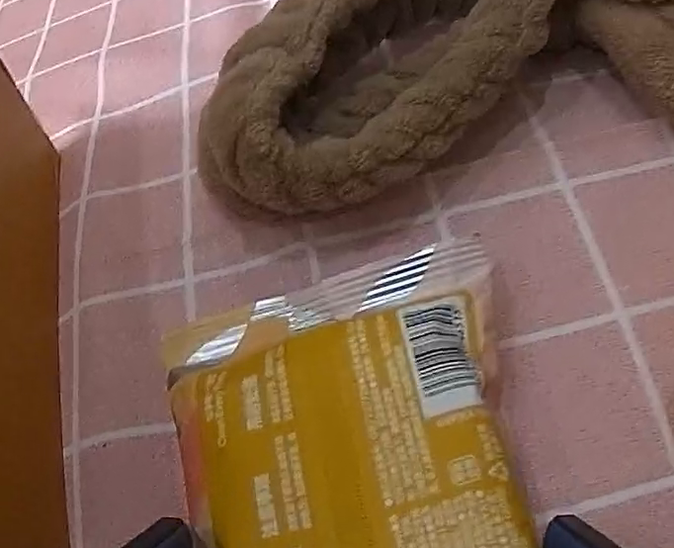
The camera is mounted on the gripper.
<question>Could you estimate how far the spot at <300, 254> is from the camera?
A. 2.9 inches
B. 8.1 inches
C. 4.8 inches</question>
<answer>B</answer>
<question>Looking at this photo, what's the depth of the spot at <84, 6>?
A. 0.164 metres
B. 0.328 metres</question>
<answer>B</answer>
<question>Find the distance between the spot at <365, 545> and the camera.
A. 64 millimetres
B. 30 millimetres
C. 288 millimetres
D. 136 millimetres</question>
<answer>D</answer>
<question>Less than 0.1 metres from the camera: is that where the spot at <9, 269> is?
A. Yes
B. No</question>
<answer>B</answer>
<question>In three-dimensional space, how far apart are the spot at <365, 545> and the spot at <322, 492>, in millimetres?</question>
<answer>15 millimetres</answer>
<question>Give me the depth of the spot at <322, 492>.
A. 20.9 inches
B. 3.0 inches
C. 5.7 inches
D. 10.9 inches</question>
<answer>C</answer>
